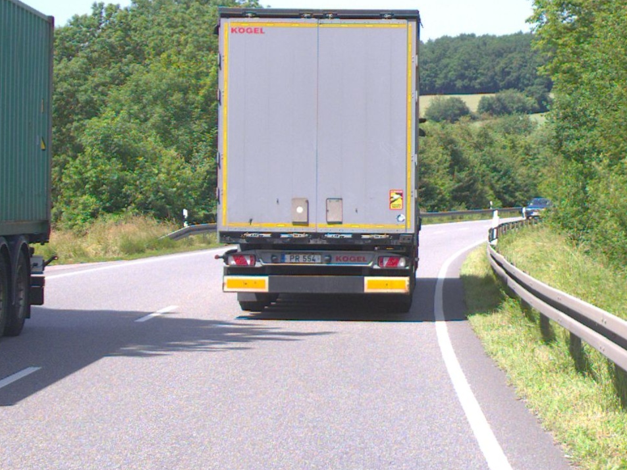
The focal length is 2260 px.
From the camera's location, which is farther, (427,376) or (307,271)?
(307,271)

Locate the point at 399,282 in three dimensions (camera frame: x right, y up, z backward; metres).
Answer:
(1.06, -0.57, -27.83)

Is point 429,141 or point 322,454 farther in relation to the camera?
point 429,141

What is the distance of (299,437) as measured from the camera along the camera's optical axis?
14720 millimetres

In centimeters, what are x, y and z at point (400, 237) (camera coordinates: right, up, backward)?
(107, -4, -2769)

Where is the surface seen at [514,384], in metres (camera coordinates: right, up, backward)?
(1.71, -1.26, -19.15)

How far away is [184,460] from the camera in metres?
13.4

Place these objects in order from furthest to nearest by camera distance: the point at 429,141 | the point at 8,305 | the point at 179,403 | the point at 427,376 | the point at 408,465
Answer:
the point at 429,141 → the point at 8,305 → the point at 427,376 → the point at 179,403 → the point at 408,465

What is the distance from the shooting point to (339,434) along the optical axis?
14927 millimetres

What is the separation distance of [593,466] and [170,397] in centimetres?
545

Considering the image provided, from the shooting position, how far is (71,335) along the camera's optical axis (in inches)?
981

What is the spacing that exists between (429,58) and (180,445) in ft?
46.2

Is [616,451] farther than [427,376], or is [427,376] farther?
[427,376]

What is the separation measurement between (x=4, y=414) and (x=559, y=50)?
52.0 meters

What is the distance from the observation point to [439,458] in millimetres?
13634

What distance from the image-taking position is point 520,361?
69.9ft

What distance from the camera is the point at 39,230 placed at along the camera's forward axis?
82.9ft

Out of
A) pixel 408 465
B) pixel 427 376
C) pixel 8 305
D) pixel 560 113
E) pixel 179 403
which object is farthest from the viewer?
pixel 560 113

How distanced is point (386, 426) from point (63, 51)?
12.1 metres

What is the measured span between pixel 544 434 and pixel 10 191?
956cm

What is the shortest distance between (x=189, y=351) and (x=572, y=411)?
748 cm

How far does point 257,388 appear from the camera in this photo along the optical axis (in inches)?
734

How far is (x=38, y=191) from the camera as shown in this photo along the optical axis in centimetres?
2481
